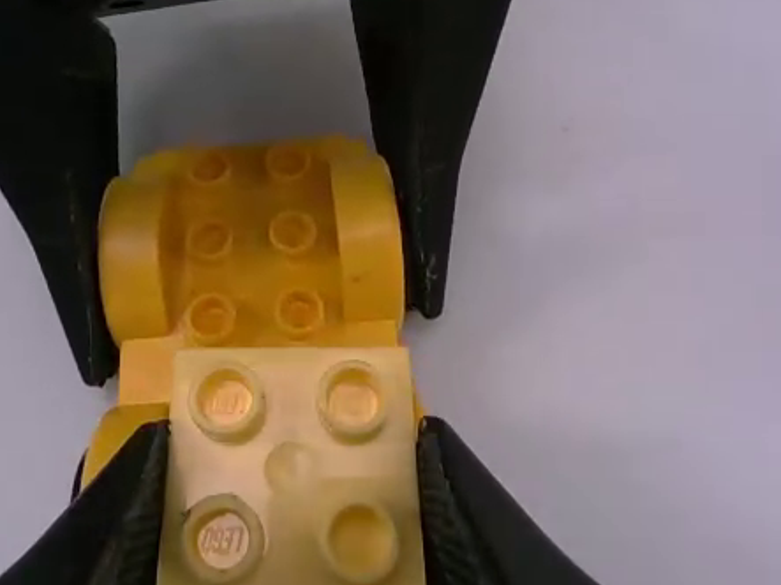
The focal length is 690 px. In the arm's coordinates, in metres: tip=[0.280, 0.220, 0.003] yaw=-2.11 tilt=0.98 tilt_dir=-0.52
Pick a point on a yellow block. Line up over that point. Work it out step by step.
Yellow block: pixel (291, 511)
Spot straight below the gripper: (296, 460)
Gap right in the image: about 0.000 m
Gap up in the image: about -0.007 m
Image right, in the arm's axes = (cos(yaw), sin(yaw)) = (cos(-2.11), sin(-2.11)) = (-0.513, -0.858)
Image up, in the arm's axes = (-sin(yaw), cos(yaw)) = (0.858, -0.513)
Move = gap right * image right + gap up * image up = 0.000 * (-0.513, -0.858) + (-0.007) * (0.858, -0.513) = (-0.006, 0.004) m
Target = tip + move = (0.280, 0.220) + (-0.006, 0.004) = (0.274, 0.224) m
Distance to move = sqrt((-0.006)^2 + 0.004^2) = 0.007 m
Lined up before moving (within 0.02 m)? 0.007 < 0.02, so yes
